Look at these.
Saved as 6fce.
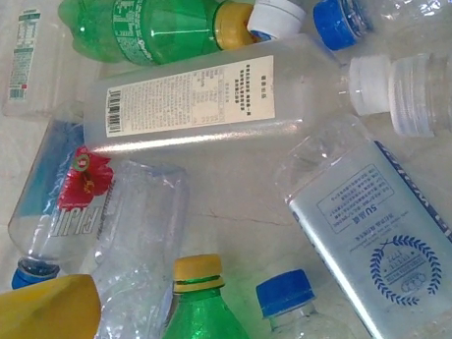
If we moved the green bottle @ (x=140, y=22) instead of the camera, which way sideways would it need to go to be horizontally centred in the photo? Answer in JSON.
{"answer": "right"}
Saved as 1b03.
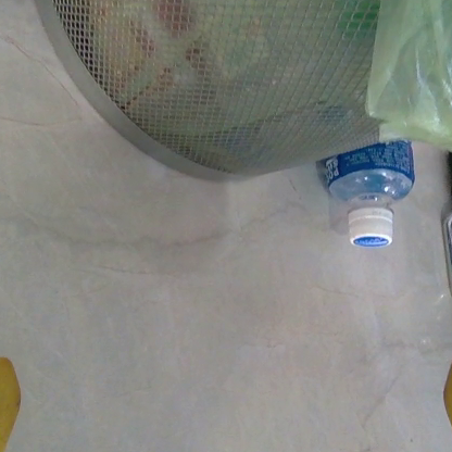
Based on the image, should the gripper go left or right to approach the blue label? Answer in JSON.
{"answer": "right"}
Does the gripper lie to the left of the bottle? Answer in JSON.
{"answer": true}
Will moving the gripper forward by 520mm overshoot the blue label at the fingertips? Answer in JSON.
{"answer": true}
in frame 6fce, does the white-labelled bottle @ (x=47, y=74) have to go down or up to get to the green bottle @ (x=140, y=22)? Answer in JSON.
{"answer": "up"}
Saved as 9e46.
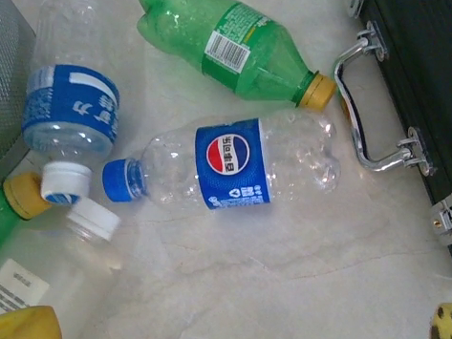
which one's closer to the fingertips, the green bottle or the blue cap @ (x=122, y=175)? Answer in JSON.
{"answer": "blue cap"}
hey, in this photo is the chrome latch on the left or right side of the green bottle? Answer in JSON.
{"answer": "right"}
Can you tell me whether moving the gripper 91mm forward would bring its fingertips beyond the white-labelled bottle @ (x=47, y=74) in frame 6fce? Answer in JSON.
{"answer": false}
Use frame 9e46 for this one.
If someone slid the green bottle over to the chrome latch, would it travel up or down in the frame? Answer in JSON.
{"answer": "down"}
